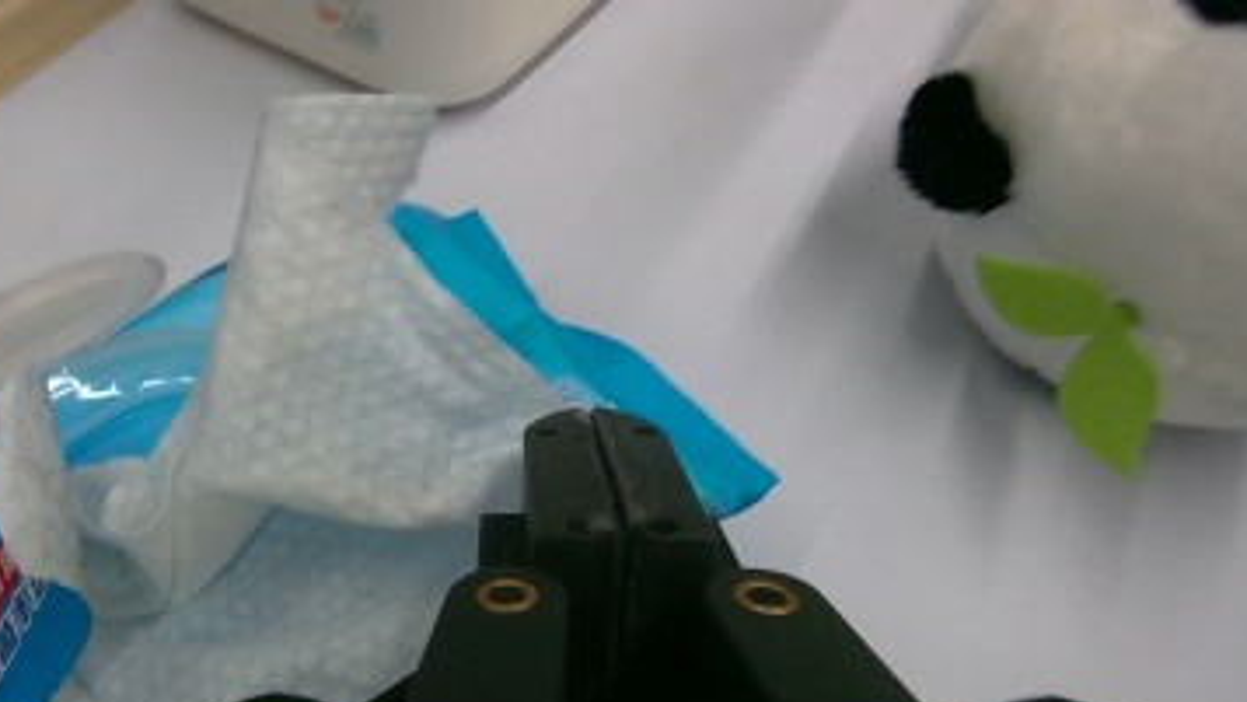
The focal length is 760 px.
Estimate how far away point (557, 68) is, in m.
0.292
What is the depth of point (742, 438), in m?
0.211
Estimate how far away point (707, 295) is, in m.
0.236
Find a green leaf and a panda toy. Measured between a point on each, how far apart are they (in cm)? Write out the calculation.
Green leaf: at (1116, 385), depth ≈ 17.1 cm
Panda toy: at (1077, 151), depth ≈ 16.4 cm
Difference in the image plane ≈ 5.3 cm
Depth difference = 17.1 − 16.4 = 0.7 cm
Total distance = √(difference in the image plane² + depth difference²) = √(5.3² + 0.7²) = 5.3 cm
